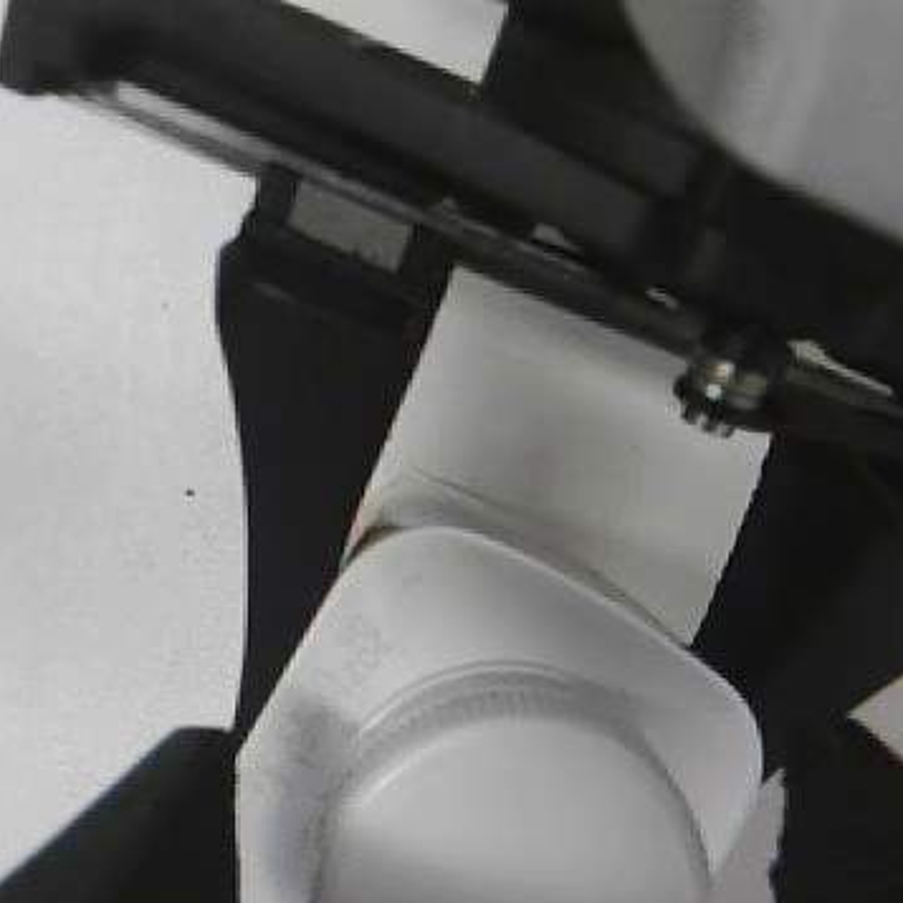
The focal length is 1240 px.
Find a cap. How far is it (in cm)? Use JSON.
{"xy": [512, 884], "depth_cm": 10.8}
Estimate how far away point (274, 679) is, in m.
0.14
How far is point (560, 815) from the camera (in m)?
0.11
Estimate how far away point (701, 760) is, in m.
0.14
